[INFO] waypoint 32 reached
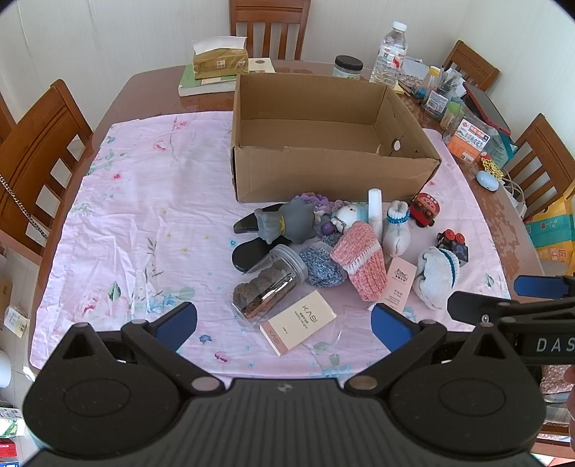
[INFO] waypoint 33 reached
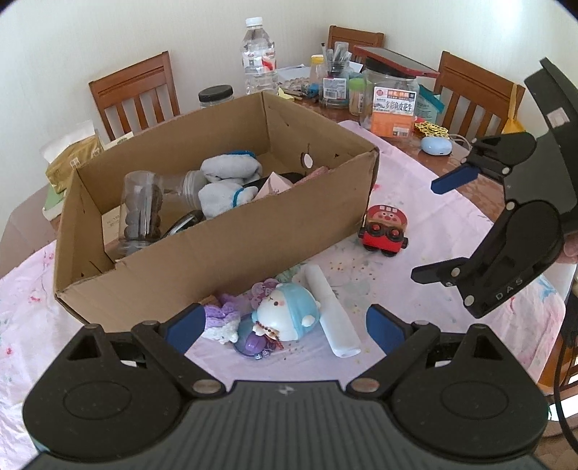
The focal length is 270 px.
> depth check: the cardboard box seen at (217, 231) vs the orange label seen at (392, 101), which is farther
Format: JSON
{"result": "orange label"}
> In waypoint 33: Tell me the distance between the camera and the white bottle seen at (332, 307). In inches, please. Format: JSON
{"result_in": 8.7}
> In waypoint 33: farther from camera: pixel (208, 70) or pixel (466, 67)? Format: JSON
{"result": "pixel (208, 70)"}
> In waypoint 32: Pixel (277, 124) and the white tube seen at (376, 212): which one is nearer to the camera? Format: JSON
{"result": "white tube seen at (376, 212)"}
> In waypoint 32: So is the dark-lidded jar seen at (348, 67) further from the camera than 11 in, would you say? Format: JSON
{"result": true}
